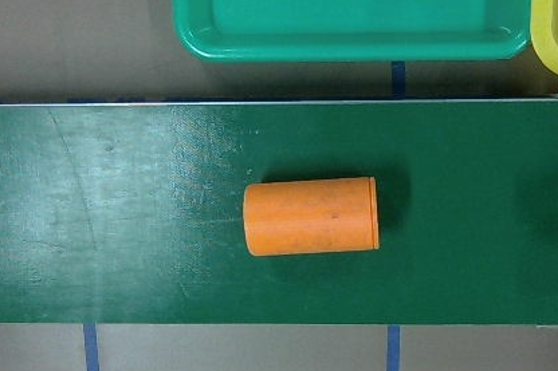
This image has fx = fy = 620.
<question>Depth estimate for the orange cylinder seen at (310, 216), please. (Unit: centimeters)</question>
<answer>~37.6 cm</answer>
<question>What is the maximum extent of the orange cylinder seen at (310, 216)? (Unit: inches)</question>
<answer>~3.1 in</answer>
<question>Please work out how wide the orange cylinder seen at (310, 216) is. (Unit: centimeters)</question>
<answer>~4.4 cm</answer>
